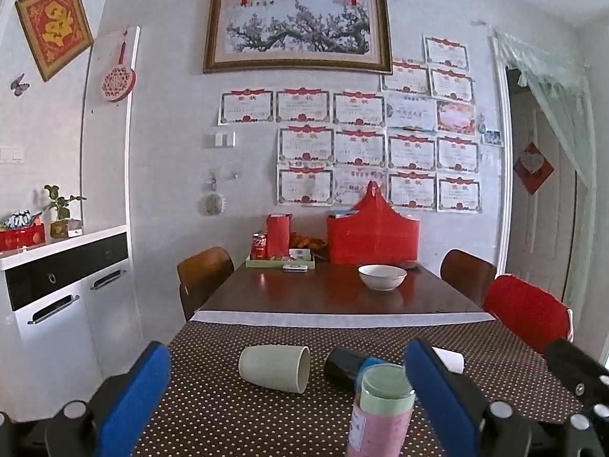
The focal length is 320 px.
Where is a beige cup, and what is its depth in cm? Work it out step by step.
Location: (275, 369)
Endpoints: (273, 390), (275, 344)
Span in pixels = sqrt((275 - 273)^2 + (390 - 344)^2) = 46 px
Physical span ≈ 7.7 cm
Distance from the camera = focal length * physical span / span in pixels = 320 * 7.7 / 46 = 53.6 cm
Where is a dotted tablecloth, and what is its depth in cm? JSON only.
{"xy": [257, 454], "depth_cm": 36.5}
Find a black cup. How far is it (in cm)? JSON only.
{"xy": [342, 364], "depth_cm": 50.2}
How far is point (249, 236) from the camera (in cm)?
165.3
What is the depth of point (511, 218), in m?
2.257
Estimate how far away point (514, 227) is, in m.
2.236
